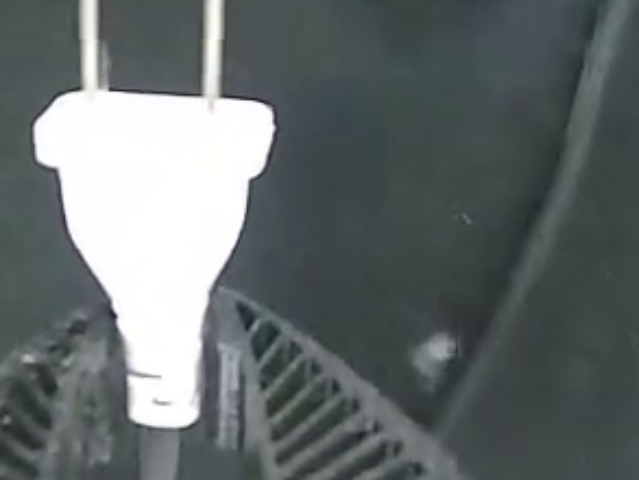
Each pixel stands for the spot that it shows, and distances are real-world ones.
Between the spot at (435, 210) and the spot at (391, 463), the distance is ten centimetres.
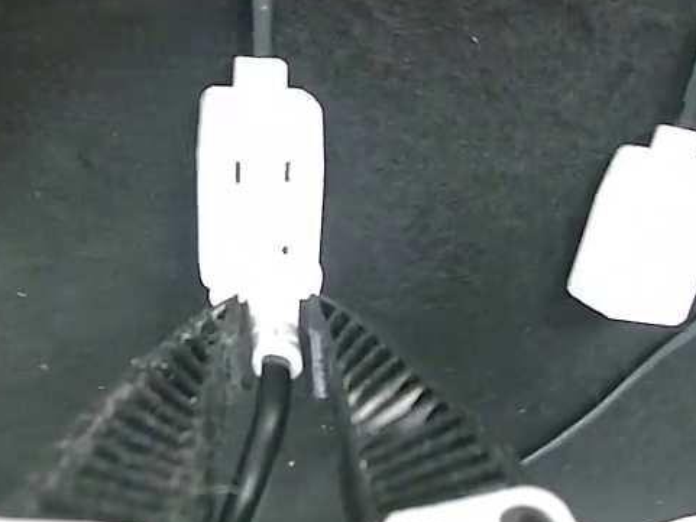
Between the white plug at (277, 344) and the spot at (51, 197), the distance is eight centimetres.
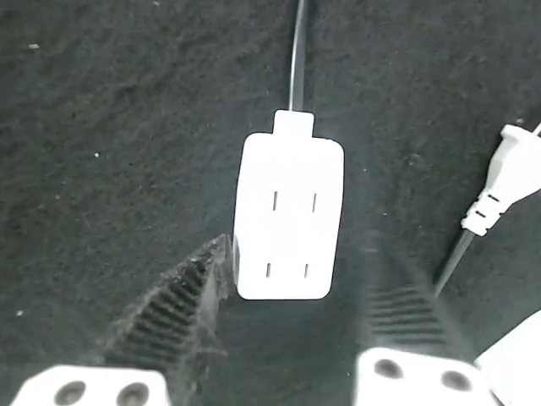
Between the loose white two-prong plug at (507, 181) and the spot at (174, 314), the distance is twelve centimetres.
